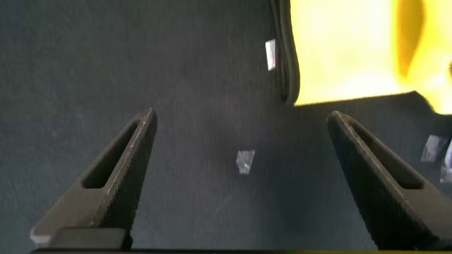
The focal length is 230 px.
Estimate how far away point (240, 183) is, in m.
0.25
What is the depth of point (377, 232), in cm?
8.2
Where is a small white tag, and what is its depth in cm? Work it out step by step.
Location: (270, 43)
Opposite edges: (270, 40), (271, 69)
Span in the image = √((271 - 270)² + (69 - 40)²) = 29 px
True span ≈ 2.7 cm
Distance from the camera = focal length × true span / span in the image = 230 × 2.7 / 29 = 21.4 cm
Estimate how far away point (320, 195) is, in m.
0.26
